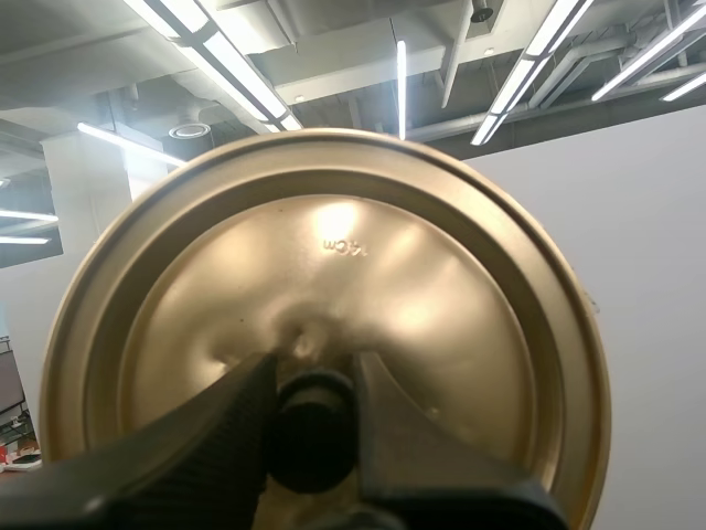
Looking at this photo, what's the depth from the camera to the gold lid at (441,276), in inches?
5.5 in
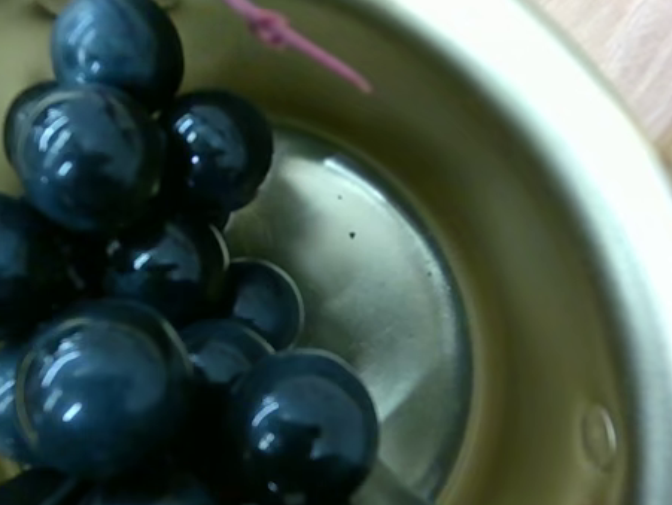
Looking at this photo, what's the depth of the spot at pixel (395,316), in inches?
5.6 in
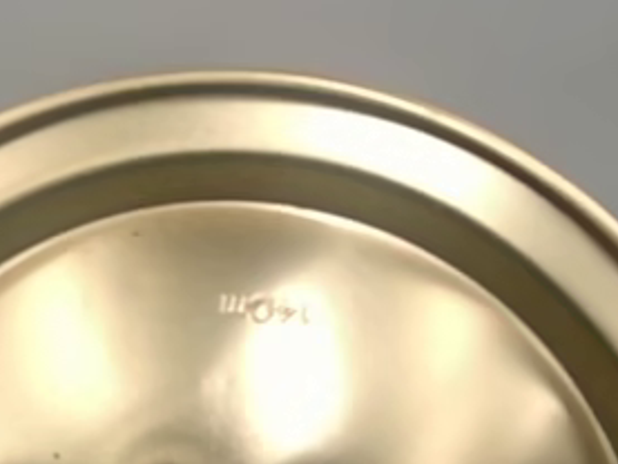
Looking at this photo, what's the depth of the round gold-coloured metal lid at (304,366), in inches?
5.4 in
